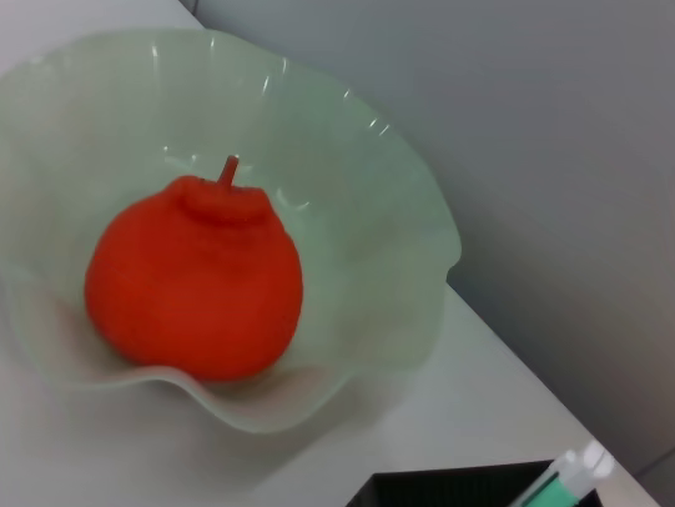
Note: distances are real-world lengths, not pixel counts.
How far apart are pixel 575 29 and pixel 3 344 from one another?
27.8 centimetres

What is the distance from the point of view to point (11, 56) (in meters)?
0.416

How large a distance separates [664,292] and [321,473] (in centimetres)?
19.5

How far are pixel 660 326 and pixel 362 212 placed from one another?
164mm

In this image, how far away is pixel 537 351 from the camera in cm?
44.8

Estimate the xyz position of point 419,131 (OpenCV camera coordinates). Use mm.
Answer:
(47, -69, 425)

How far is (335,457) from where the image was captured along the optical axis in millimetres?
330

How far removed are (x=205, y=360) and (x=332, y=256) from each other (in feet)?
0.385

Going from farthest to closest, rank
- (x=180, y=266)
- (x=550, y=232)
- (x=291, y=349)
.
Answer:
1. (x=550, y=232)
2. (x=291, y=349)
3. (x=180, y=266)

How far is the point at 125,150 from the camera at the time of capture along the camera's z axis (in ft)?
1.223

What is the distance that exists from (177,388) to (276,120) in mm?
155

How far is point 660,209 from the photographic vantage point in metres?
0.353

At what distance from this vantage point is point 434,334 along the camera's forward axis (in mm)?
335

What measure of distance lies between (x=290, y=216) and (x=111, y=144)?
9.7 centimetres

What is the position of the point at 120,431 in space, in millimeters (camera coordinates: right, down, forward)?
(-87, 71, 306)

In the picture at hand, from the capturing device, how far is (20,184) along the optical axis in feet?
1.049

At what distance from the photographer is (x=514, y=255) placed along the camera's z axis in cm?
42.7

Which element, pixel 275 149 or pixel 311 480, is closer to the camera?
pixel 311 480

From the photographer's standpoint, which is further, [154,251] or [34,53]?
[34,53]

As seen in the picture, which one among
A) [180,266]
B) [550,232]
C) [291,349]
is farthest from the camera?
[550,232]

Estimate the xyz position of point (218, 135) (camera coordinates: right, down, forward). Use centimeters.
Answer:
(-6.3, -6.3, 40.0)

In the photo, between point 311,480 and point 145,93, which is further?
point 145,93

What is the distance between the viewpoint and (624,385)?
420 mm
